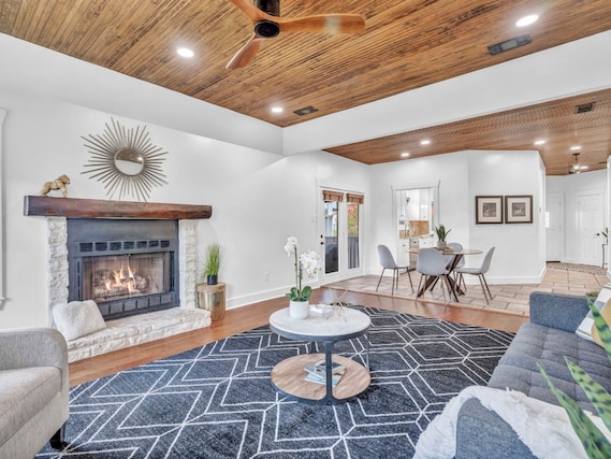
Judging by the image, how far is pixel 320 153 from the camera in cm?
634

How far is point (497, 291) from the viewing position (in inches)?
234

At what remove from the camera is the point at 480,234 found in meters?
6.77

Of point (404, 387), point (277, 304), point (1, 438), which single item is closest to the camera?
point (1, 438)

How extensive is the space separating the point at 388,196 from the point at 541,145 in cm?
293

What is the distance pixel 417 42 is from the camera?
2.94m

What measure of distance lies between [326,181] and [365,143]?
1052 millimetres

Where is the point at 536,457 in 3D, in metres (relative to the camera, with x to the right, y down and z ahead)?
(0.60, 0.59, 0.89)

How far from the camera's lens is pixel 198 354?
120 inches

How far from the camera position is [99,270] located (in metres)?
3.50

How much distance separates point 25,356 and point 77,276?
5.99 ft

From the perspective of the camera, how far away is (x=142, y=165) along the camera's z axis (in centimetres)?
372

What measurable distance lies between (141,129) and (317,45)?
7.13 ft

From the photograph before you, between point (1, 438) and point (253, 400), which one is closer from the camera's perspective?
point (1, 438)

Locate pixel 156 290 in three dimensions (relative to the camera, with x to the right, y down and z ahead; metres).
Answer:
(-1.82, 0.74, 3.99)

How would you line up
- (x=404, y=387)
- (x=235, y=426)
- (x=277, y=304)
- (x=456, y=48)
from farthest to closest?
(x=277, y=304) > (x=456, y=48) > (x=404, y=387) > (x=235, y=426)

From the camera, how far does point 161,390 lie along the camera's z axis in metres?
2.37

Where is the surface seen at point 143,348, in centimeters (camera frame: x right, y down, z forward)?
(-159, 116, 320)

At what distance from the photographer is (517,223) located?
6749 mm

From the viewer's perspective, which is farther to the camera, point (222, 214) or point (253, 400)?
point (222, 214)

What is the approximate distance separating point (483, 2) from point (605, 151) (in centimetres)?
636

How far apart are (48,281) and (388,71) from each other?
390 centimetres

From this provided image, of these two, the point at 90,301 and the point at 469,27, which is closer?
the point at 469,27
